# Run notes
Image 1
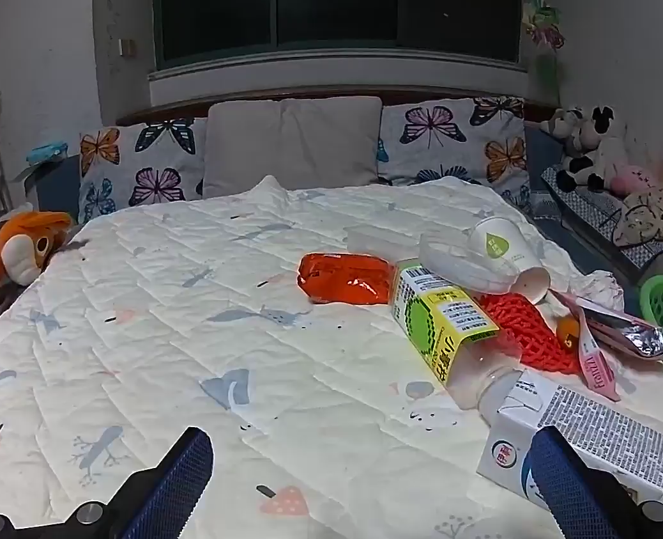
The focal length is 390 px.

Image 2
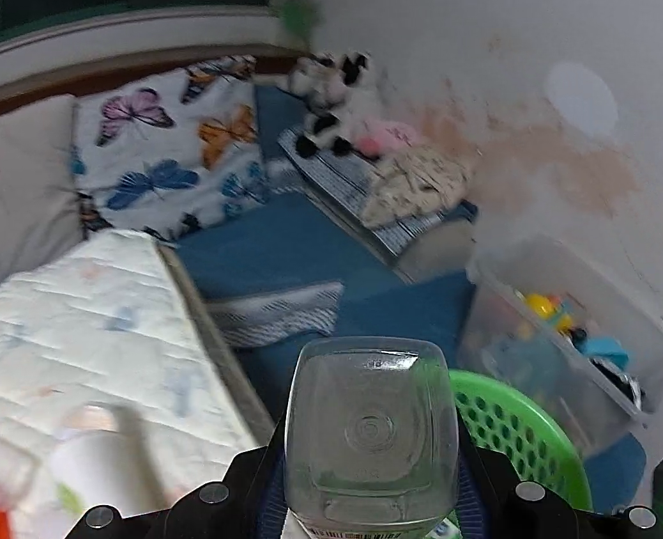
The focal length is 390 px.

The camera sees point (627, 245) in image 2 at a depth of 26 inches.
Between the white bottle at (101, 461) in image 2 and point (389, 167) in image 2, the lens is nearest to the white bottle at (101, 461) in image 2.
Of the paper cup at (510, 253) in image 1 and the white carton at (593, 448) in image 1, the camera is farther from the paper cup.
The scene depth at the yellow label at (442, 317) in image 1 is 11 inches.
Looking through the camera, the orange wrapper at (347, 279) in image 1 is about 15 inches away.
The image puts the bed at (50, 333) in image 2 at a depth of 14 inches.
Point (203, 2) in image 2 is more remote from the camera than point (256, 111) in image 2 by 13 inches.
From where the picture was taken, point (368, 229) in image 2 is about 41 inches away.
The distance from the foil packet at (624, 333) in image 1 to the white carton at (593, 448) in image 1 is 7 inches.
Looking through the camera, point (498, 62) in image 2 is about 33 inches away.
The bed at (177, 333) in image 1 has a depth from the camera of 14 inches.
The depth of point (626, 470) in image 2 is 23 inches.
